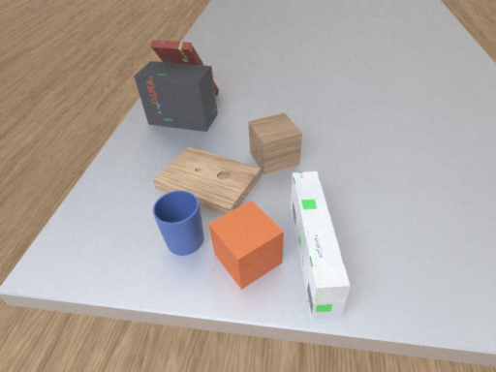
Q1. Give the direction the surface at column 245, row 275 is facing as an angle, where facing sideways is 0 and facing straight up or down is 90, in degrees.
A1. 0

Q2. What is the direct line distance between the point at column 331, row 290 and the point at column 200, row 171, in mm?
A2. 243

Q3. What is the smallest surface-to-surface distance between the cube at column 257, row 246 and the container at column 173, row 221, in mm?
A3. 18

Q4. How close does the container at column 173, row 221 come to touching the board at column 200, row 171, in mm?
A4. 30

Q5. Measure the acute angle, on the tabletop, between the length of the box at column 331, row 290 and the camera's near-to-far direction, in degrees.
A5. 0

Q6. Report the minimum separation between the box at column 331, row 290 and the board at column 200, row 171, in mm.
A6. 59

